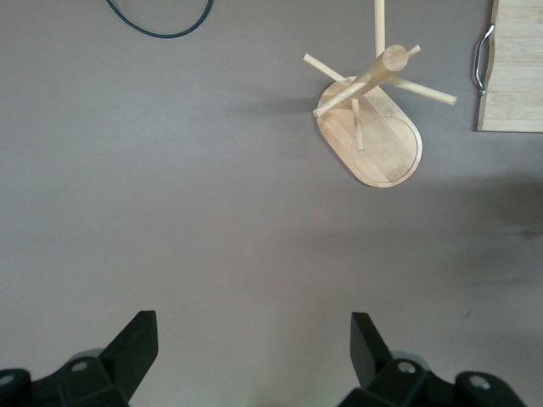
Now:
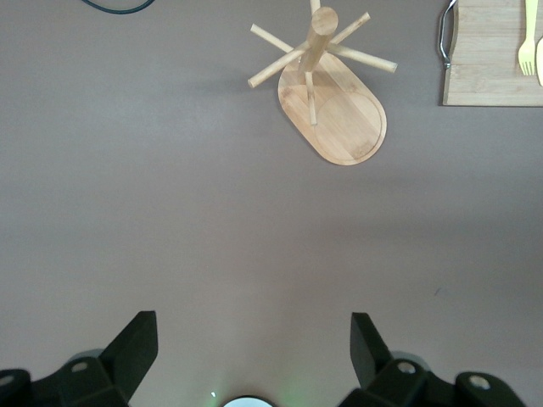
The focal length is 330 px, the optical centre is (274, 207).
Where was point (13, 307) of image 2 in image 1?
[43, 322]
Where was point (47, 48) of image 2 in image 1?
[92, 69]
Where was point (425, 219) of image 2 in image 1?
[457, 241]
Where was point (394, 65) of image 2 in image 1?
[454, 99]
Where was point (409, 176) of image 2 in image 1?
[442, 199]
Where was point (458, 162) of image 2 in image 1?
[491, 186]
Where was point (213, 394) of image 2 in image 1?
out of view
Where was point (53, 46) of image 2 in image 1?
[98, 67]
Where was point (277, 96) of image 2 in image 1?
[316, 119]
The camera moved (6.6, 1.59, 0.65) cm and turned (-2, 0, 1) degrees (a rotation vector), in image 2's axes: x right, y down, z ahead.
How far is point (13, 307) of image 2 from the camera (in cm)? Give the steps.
In image 1: (43, 322)
Lens distortion: small
Without the rotation = (43, 322) rotated by (2, 0, -1) degrees = (48, 313)
Parallax in x = 48 - 13 = 35 px
Pixels from centre = 48 - 274 = -226 px
Depth = (focal length * move right - pixels from centre * move ahead) / parallax = (330 * 6.6 - (-226) * 0.65) / 35 = (2178 - (-146.9)) / 35 = 2324.9 / 35 = 66.4 cm
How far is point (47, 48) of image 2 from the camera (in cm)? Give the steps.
In image 1: (92, 69)
Lens distortion: small
Without the rotation = (92, 69) rotated by (2, 0, -1) degrees = (87, 59)
Parallax in x = 87 - 47 = 40 px
Pixels from centre = 87 - 274 = -187 px
Depth = (focal length * move right - pixels from centre * move ahead) / parallax = (330 * 6.6 - (-187) * 0.65) / 40 = (2178 - (-121.55)) / 40 = 2299.55 / 40 = 57.5 cm
